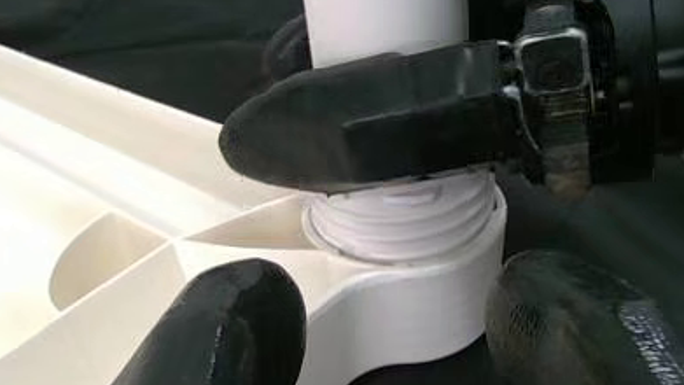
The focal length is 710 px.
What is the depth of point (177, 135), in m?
0.264
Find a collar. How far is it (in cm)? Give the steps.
Pixel: (406, 223)
Opposite edges: (311, 239), (497, 207)
Apparent span = sqrt((497 - 311)^2 + (239 - 207)^2) = 189 px
Physical span: about 4.9 cm
Depth = focal length * physical span / apparent span = 710 * 4.9 / 189 = 18.4 cm
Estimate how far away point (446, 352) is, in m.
0.192
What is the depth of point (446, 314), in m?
0.184
